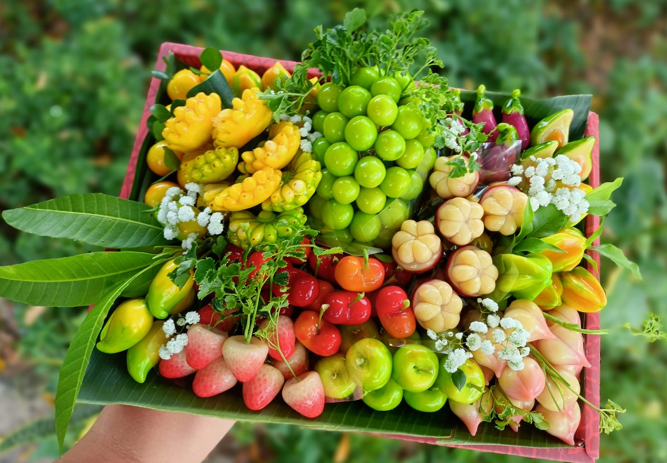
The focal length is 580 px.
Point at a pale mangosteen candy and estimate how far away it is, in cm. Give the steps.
Location: (471, 271)
Opposite edges: (453, 252), (491, 292)
Size in pixels = sqrt((491 - 453)^2 + (292 - 252)^2) = 55 px
Physical size: about 3.3 cm
Depth = focal length * physical size / size in pixels = 580 * 3.3 / 55 = 34.8 cm
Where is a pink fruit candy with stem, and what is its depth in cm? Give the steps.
Location: (564, 340)
Opposite edges: (561, 306), (565, 364)
Size in pixels = sqrt((565 - 561)^2 + (364 - 306)^2) = 58 px
Physical size: about 3.6 cm
Depth = focal length * physical size / size in pixels = 580 * 3.6 / 58 = 36.0 cm
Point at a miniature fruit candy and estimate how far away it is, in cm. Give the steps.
Location: (264, 227)
Opposite edges: (227, 233), (306, 219)
Size in pixels = sqrt((306 - 227)^2 + (233 - 219)^2) = 80 px
Physical size: about 4.9 cm
Depth = focal length * physical size / size in pixels = 580 * 4.9 / 80 = 35.5 cm
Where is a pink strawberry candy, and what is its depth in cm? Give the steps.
Location: (306, 394)
Opposite edges: (296, 377), (316, 416)
Size in pixels = sqrt((316 - 296)^2 + (416 - 377)^2) = 44 px
Physical size: about 2.6 cm
Depth = focal length * physical size / size in pixels = 580 * 2.6 / 44 = 34.3 cm
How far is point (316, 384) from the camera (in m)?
0.352
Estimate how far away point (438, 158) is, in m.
0.370
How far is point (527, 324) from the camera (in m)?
0.342
